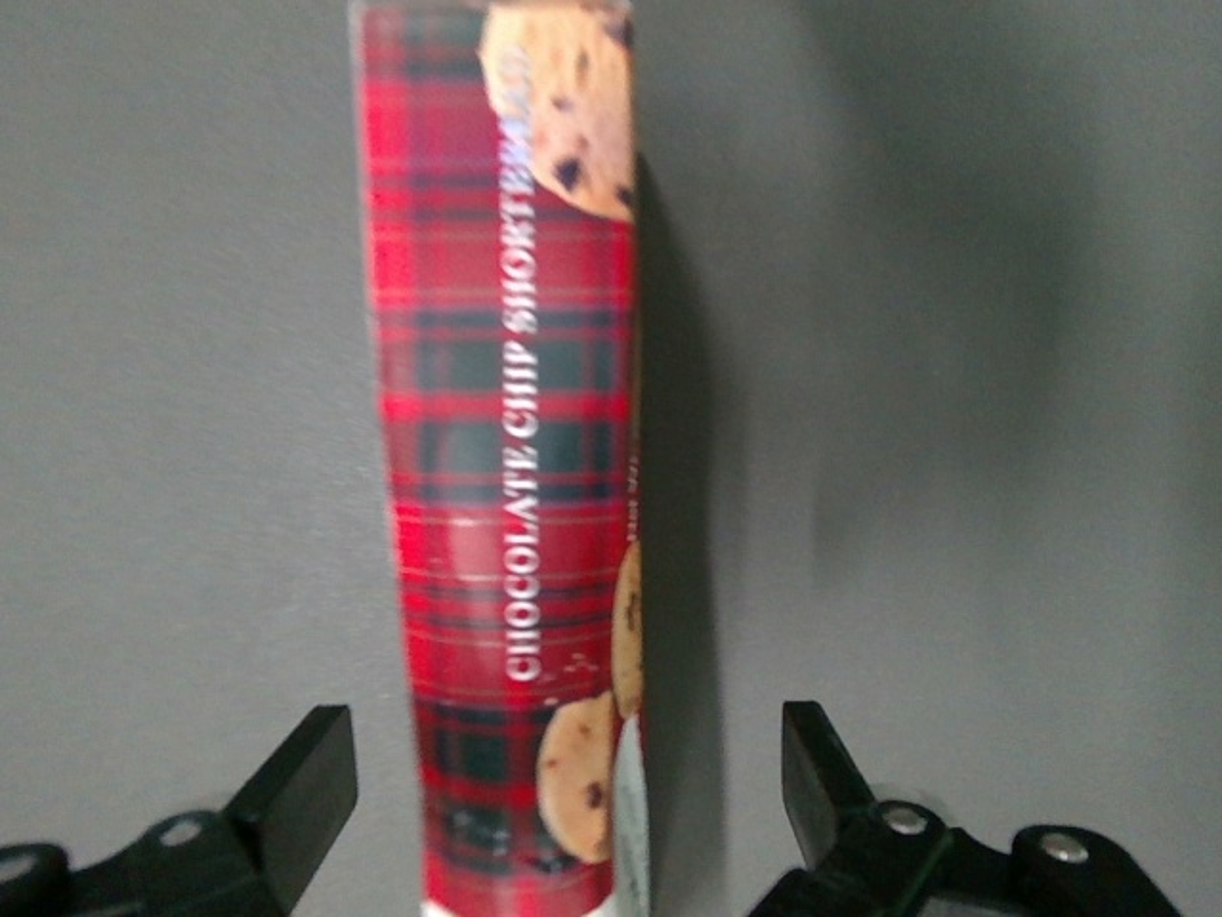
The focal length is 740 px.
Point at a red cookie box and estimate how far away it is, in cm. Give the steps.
Location: (512, 459)
Edge pixels: (385, 459), (637, 456)
Apparent span = sqrt((637 - 385)^2 + (459 - 456)^2) = 252 px
True span: about 3.9 cm
Depth = focal length * true span / apparent span = 740 * 3.9 / 252 = 11.5 cm
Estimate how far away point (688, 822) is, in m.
0.22
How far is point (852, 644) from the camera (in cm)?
21.0
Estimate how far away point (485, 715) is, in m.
0.12
